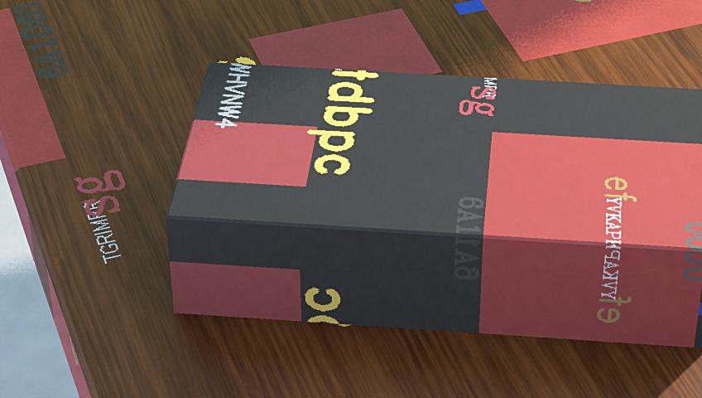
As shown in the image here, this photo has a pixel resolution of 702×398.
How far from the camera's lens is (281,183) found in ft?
2.18

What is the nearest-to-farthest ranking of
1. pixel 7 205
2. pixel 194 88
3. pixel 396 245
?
pixel 396 245 < pixel 194 88 < pixel 7 205

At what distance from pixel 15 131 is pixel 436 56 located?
0.17 meters

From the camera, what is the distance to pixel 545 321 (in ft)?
2.18

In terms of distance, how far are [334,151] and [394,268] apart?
0.05 meters

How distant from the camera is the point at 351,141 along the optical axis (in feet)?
2.24

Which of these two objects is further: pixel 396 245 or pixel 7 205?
pixel 7 205

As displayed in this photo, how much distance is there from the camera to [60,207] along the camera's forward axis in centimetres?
72.4

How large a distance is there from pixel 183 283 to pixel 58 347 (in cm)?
95.5

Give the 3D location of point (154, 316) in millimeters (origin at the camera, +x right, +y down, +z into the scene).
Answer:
(-66, 39, 679)

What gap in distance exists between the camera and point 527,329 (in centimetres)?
66.7

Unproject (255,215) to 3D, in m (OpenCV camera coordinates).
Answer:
(-0.031, 0.005, 0.653)

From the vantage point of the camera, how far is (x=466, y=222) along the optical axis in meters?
0.65

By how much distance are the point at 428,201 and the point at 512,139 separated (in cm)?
4.3

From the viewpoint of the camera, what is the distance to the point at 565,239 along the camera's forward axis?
2.107ft

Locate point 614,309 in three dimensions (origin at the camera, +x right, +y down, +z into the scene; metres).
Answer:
(0.085, 0.036, 0.657)

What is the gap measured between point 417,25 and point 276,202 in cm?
17.5

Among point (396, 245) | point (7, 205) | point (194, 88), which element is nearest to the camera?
point (396, 245)

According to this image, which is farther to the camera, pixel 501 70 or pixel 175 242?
pixel 501 70

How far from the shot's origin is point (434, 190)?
662 millimetres

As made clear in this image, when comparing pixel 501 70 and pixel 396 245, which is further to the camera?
pixel 501 70

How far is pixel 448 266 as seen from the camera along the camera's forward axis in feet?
2.14

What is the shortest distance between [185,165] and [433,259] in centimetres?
9.0
